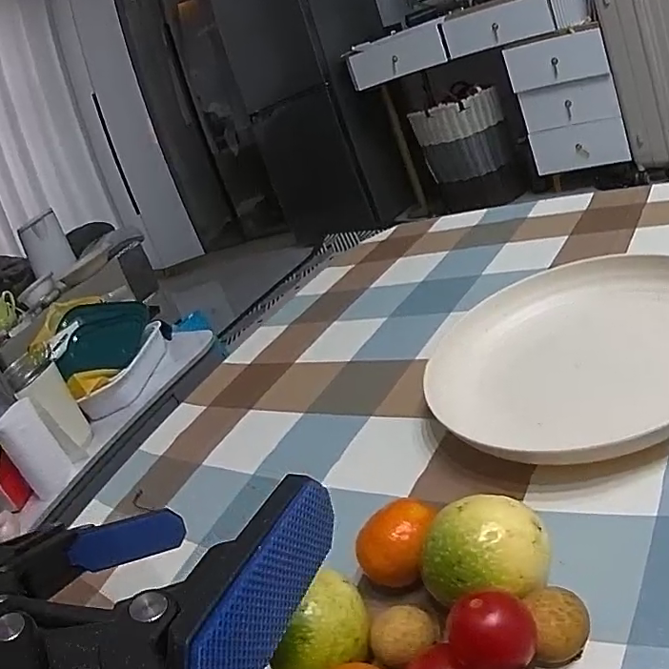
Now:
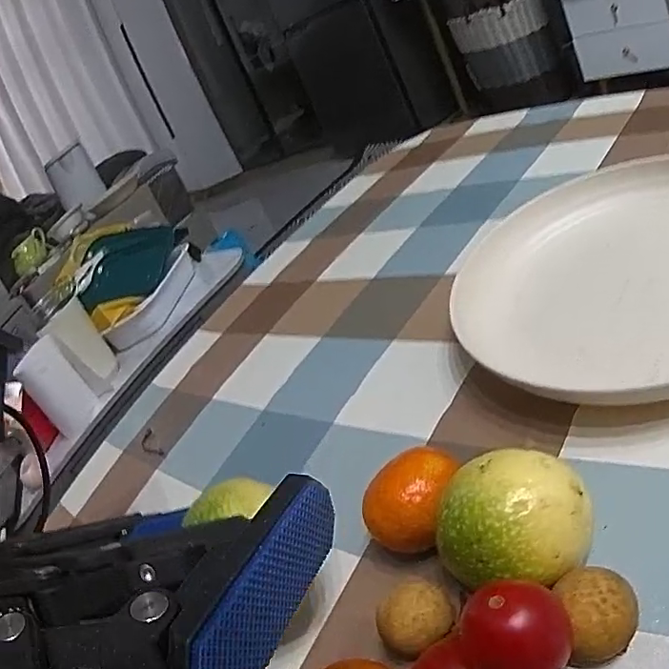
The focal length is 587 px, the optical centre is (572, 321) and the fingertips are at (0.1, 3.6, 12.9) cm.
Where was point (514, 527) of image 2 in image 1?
[487, 552]
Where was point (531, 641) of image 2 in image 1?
[505, 636]
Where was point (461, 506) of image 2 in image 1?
[444, 537]
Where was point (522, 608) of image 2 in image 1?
[498, 608]
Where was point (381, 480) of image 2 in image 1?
[373, 523]
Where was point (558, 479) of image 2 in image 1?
[522, 516]
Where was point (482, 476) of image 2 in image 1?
[460, 514]
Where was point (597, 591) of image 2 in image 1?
[555, 602]
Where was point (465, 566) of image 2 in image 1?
[447, 586]
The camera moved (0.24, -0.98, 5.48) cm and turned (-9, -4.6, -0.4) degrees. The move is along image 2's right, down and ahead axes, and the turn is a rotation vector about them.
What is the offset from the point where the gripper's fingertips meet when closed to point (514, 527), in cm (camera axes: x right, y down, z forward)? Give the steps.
In image 1: (487, 552)
Lens distortion: too large to triangulate
Estimated depth: about 18.2 cm
Right of the camera: about -1.9 cm
Down from the camera: about 6.7 cm
Offset = (right, down, depth) - fingertips = (-1.9, 6.7, 18.2) - (0.1, 3.6, 12.9) = (-2.0, 3.1, 5.3) cm
Is that point where the fingertips would close? no
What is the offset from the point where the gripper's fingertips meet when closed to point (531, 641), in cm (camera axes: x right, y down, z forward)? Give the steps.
In image 1: (505, 636)
Lens distortion: noticeable, but triangulation still works here
With the camera's turn undone = (505, 636) rotated by (9, 4.6, 0.4) degrees = (554, 524)
Parallax in y = 524 - 641 = -117 px
Pixels from centre = 524 - 321 = 203 px
Depth = (focal length * move down - pixels from centre * move ahead) / parallax = (587 * (-0.98) - 203 * 5.48) / (-117) = (-575.26 - 1112.44) / (-117) = -1687.7 / (-117) = 14.4 cm
Right of the camera: about -1.1 cm
Down from the camera: about 8.8 cm
Offset = (right, down, depth) - fingertips = (-1.1, 8.8, 14.4) - (0.1, 3.6, 12.9) = (-1.2, 5.2, 1.5) cm
Is that point where the fingertips would close? no
